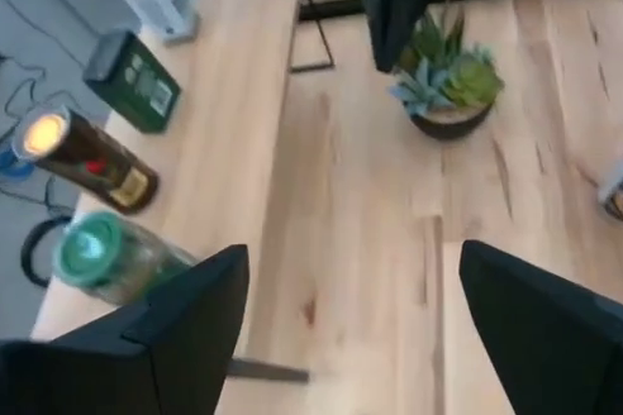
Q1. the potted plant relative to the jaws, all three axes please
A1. Right 0.120 m, up 0.015 m, forward 0.337 m

